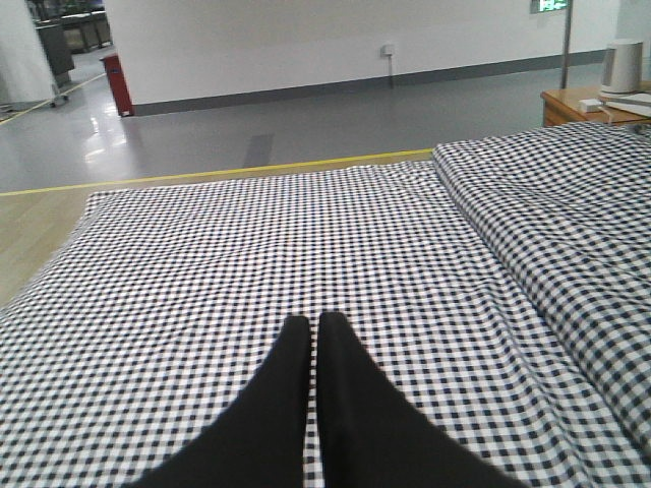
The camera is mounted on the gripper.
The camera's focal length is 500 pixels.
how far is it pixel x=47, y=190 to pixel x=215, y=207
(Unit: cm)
About 231.5 centimetres apart.

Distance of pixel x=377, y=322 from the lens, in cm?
80.1 centimetres, roughly.

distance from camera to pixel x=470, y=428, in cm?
Estimated at 62.4 centimetres.

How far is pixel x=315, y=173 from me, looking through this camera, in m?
Roughly 1.496 metres from the viewpoint.

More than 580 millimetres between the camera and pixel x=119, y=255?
Yep.

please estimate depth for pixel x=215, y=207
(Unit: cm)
Somewhere near 135.2 centimetres.

